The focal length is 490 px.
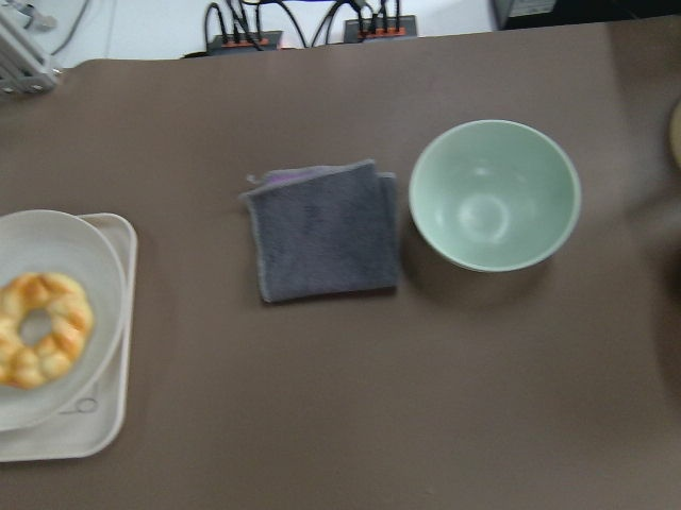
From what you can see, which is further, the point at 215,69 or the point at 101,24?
the point at 101,24

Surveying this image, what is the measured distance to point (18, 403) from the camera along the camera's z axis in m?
0.430

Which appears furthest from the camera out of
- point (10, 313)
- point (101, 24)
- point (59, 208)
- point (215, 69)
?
point (101, 24)

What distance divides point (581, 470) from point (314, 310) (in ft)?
0.809

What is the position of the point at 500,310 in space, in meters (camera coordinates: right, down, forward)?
(0.136, 0.049, 0.421)

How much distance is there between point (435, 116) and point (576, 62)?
0.485 ft

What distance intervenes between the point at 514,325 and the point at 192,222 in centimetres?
31.0

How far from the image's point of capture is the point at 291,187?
46.7 centimetres

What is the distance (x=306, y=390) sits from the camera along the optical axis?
16.45 inches

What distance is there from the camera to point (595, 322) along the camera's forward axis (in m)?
0.411

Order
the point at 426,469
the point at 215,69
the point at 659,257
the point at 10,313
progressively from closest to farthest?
the point at 426,469
the point at 659,257
the point at 10,313
the point at 215,69

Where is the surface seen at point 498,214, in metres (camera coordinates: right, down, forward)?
(0.140, -0.035, 0.441)

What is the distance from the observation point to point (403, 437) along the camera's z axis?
0.399 metres

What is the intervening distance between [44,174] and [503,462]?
1.690ft

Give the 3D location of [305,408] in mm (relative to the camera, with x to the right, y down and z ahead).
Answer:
(-30, 131, 413)

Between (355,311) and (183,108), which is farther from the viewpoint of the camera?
(183,108)

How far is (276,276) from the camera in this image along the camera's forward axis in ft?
1.473

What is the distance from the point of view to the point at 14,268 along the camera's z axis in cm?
46.1

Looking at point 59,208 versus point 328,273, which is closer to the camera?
point 328,273

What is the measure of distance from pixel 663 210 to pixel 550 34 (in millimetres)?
209

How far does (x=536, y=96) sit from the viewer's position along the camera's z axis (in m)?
0.476

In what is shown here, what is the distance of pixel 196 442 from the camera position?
413 millimetres
